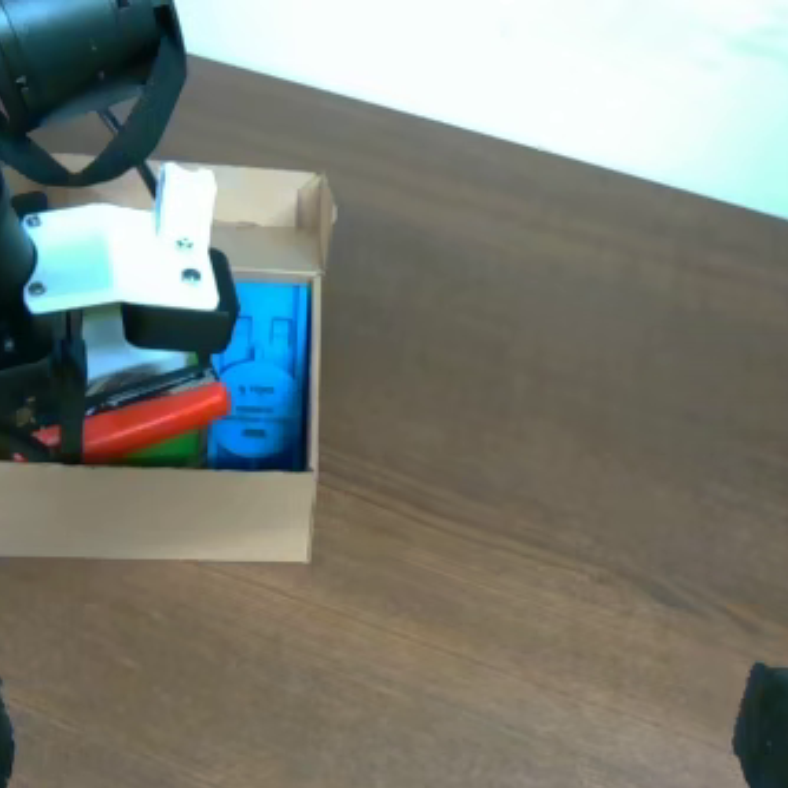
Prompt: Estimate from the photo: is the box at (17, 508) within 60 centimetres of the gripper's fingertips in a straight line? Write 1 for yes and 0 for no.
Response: 1

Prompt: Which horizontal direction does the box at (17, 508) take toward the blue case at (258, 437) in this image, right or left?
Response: right

